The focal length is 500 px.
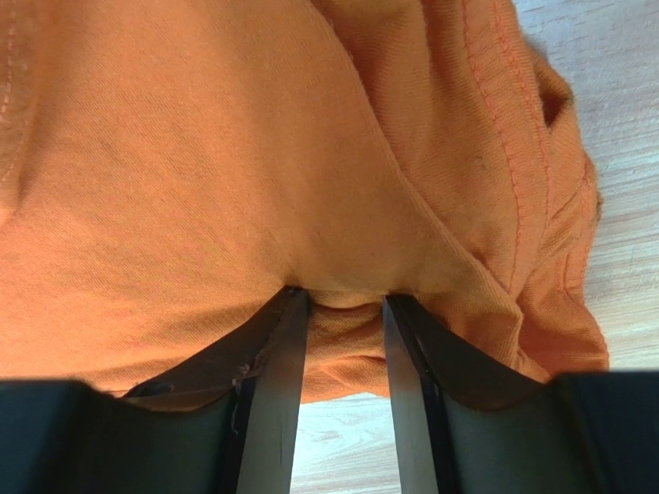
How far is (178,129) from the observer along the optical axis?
0.117 m

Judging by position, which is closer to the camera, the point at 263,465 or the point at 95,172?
the point at 263,465

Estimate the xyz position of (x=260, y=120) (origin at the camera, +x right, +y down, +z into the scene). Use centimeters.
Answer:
(-1.6, -2.9, 11.3)

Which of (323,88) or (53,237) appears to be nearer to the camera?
(323,88)

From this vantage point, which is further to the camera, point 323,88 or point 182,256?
point 182,256

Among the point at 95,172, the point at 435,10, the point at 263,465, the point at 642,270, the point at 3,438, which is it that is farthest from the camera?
the point at 642,270

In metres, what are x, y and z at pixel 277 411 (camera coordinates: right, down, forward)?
(-0.010, 0.030, 0.093)

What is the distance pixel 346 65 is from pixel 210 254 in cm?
6.3

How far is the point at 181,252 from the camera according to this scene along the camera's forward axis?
0.446ft

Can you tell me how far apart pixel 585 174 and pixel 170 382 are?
4.02 inches

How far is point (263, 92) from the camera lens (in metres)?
0.109

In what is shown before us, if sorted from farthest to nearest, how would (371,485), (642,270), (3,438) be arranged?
(371,485), (642,270), (3,438)

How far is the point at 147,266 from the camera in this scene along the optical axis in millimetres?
138

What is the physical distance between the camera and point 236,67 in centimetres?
10.6

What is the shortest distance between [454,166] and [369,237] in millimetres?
27

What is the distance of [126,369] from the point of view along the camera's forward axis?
0.165 m

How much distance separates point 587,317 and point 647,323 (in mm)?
33

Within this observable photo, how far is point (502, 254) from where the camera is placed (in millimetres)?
123

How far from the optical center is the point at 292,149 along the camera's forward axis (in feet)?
0.381

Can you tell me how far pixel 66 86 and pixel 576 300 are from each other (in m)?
0.145

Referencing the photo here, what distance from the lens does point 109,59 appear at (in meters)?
0.109

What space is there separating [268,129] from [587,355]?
111mm

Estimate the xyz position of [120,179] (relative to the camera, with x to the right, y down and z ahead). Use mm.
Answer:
(-52, -17, 124)
